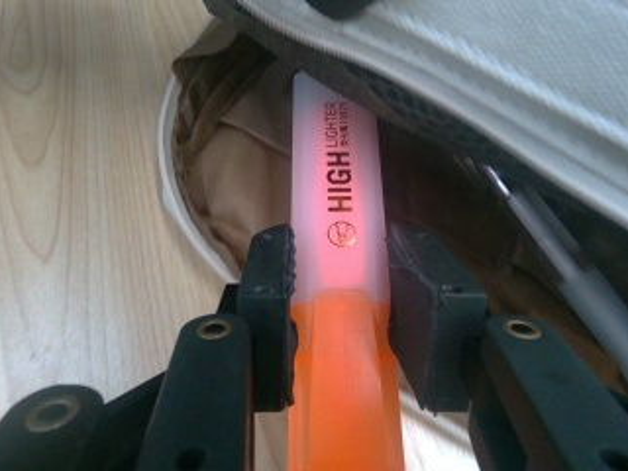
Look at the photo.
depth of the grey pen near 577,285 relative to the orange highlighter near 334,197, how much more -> approx. 3.1 centimetres
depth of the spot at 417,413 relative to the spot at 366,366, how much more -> approx. 4.3 centimetres
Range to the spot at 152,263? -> approx. 14.0 centimetres
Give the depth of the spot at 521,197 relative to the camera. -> approx. 13.3 centimetres
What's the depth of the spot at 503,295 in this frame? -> approx. 12.9 centimetres
